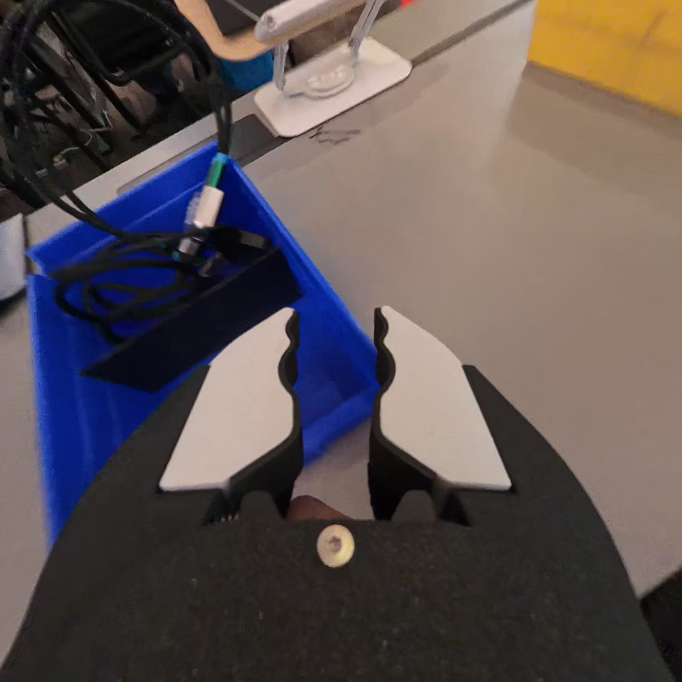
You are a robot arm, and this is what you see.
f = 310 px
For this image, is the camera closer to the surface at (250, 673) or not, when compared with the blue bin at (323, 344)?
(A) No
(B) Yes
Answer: B
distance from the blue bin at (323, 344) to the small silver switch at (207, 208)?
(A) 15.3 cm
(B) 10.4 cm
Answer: A
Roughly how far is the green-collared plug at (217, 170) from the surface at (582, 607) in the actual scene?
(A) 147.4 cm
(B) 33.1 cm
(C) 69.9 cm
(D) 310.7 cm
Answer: B
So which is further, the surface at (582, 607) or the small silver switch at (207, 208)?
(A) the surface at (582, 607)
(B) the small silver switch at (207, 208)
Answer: B
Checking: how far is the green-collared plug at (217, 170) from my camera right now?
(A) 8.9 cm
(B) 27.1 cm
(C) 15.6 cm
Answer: B
